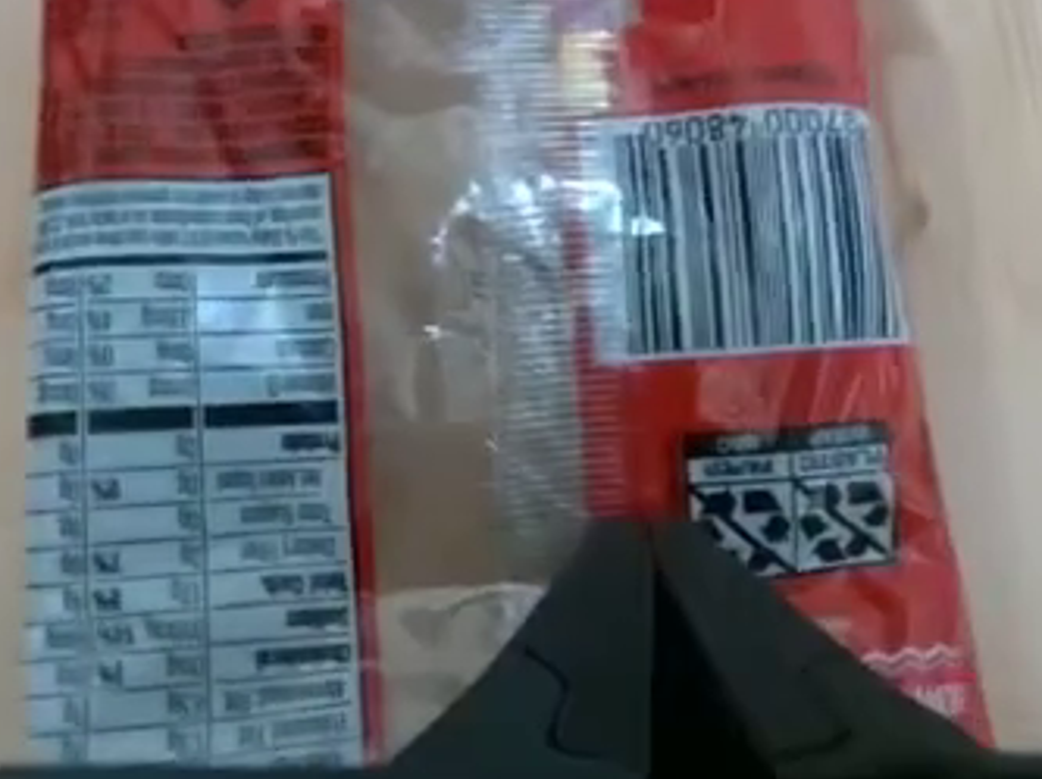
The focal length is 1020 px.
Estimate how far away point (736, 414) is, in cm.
10.4
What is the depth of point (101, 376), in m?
0.10
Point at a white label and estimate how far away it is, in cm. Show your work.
Position in the image: (189, 649)
Endpoints: (30, 478), (346, 468)
Span in the image = √((346 − 30)² + (478 − 468)²) = 316 px
True span ≈ 3.0 cm
Distance = focal length × true span ÷ span in the image = 1020 × 3.0 ÷ 316 = 9.7 cm
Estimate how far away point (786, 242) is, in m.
0.11
